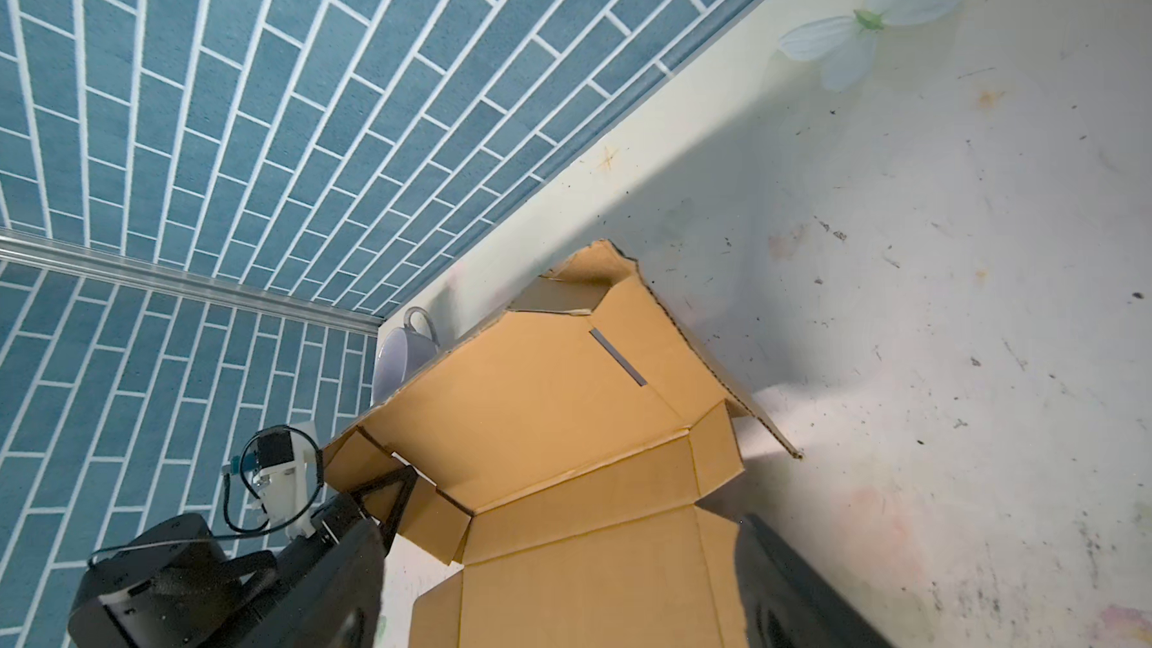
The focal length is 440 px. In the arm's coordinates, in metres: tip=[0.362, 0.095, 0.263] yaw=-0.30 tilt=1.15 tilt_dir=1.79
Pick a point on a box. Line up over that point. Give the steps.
Box: at (564, 431)
Going straight down, the gripper lands at: (884, 522)
Error right in the picture ≈ -0.163 m
Error up in the picture ≈ 0.054 m
Picture right, in the arm's axes = (cos(yaw), sin(yaw)) = (cos(-0.30), sin(-0.30)) = (0.955, -0.296)
Picture up, in the arm's axes = (-sin(yaw), cos(yaw)) = (0.296, 0.955)
Move = error right · picture right + error up · picture up = -0.163 · (0.955, -0.296) + 0.054 · (0.296, 0.955) = (-0.140, 0.100) m
Target = tip + move = (0.362, 0.095) + (-0.140, 0.100) = (0.222, 0.195) m
Distance to move = √((-0.140)² + 0.100²) = 0.172 m
Lined up to begin with (within 0.02 m)? 0.172 ≥ 0.02, so no
